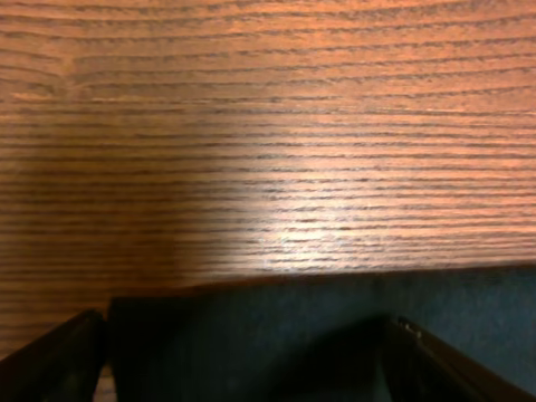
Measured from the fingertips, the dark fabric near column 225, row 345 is 1.1 cm away.
